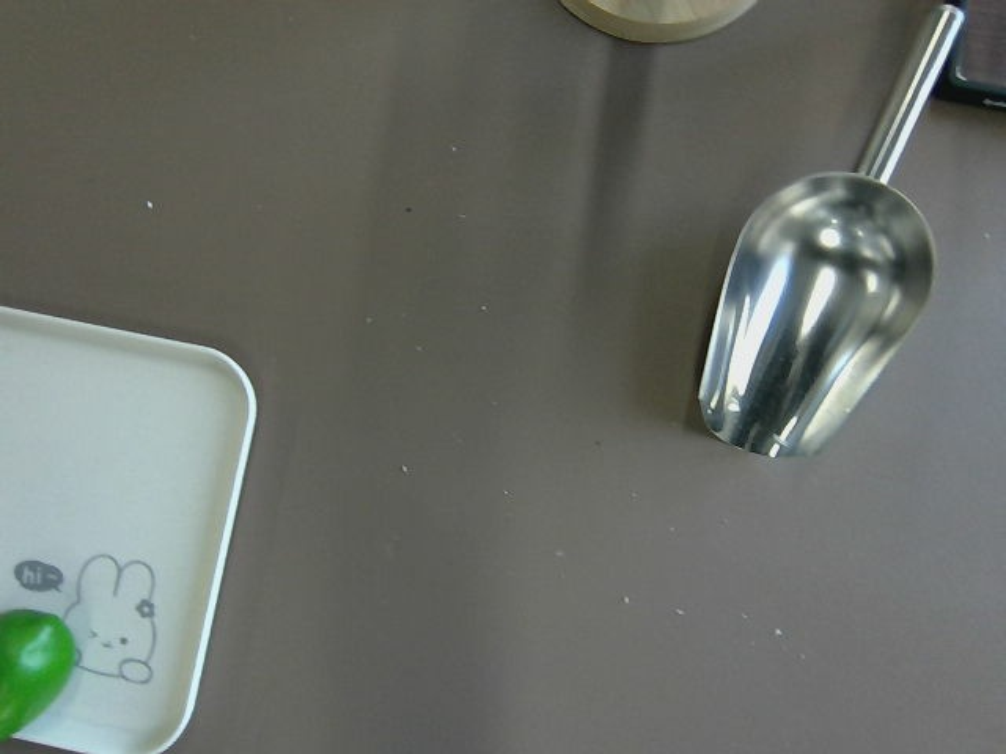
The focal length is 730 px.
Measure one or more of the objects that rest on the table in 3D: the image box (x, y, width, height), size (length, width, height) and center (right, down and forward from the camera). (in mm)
1. metal scoop: [699, 5, 265, 452], [257, 92, 41], [176, -83, 380] mm

